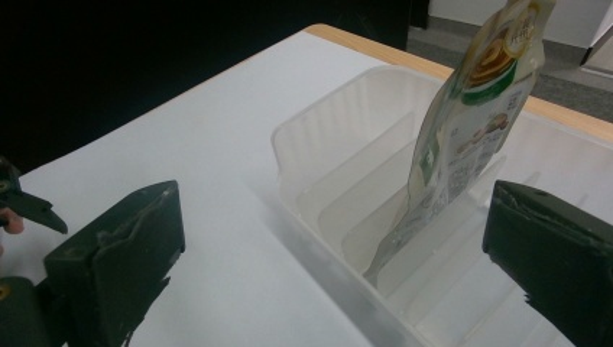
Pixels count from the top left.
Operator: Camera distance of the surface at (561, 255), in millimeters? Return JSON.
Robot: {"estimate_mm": 66}
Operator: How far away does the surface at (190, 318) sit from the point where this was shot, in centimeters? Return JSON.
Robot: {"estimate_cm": 24}
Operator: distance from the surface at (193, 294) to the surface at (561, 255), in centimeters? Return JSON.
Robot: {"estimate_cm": 26}
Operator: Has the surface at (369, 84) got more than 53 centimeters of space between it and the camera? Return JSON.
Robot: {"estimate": false}
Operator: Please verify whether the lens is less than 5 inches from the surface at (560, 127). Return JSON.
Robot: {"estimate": false}
